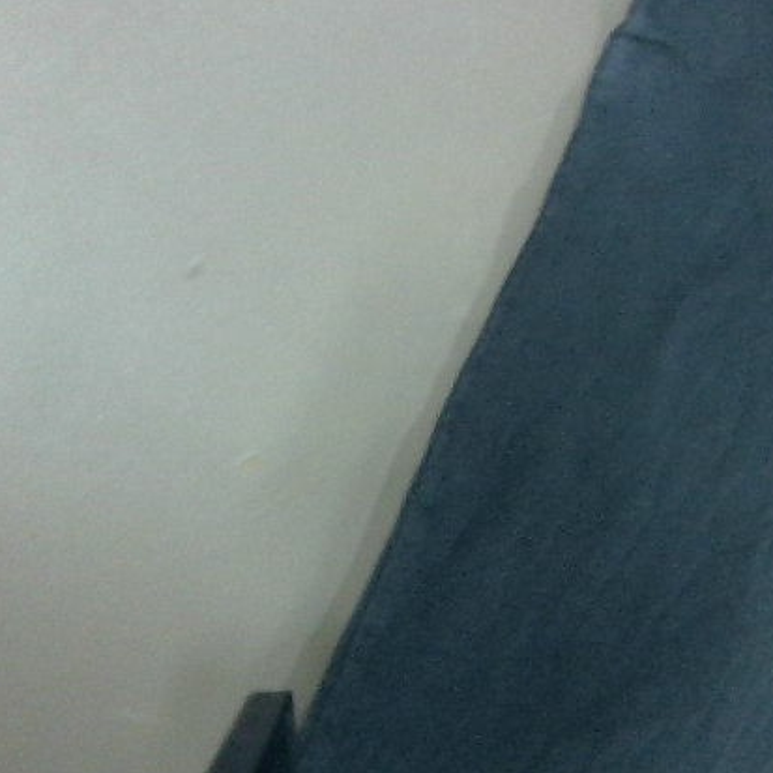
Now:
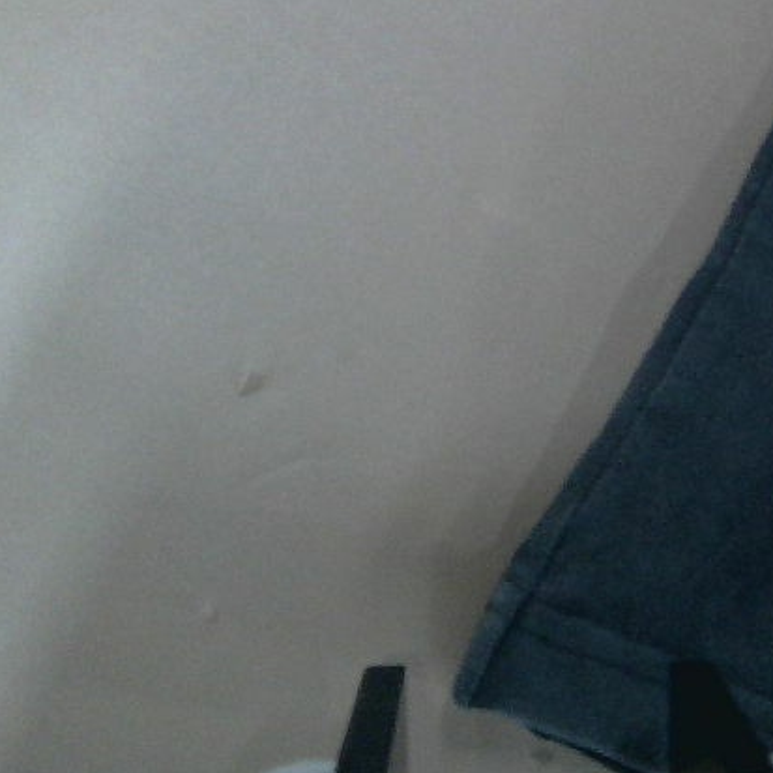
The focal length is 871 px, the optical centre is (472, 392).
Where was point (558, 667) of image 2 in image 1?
out of view
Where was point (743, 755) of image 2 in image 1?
on the gripper
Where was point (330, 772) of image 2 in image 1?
on the gripper
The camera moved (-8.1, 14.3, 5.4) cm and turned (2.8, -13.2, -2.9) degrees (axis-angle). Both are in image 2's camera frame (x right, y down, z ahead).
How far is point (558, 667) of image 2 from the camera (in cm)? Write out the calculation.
Match in image 1: out of view, so can't triangulate
Estimated depth ≈ 17.4 cm
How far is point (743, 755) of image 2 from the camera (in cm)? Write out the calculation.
Match in image 1: it moves with the camera, so can't triangulate
Estimated depth ≈ 11.9 cm
